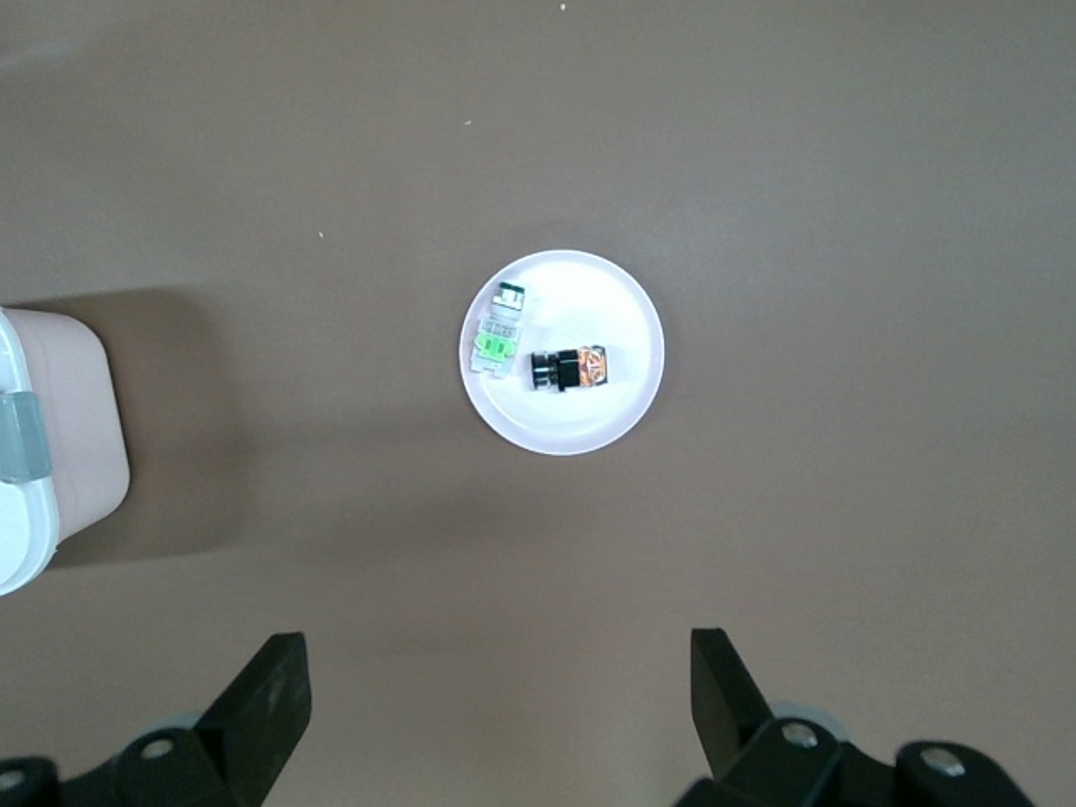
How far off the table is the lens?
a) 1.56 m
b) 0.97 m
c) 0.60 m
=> c
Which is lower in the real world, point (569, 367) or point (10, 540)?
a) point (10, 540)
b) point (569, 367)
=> b
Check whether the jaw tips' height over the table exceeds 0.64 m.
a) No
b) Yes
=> a
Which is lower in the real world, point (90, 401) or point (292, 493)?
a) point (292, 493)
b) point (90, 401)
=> a
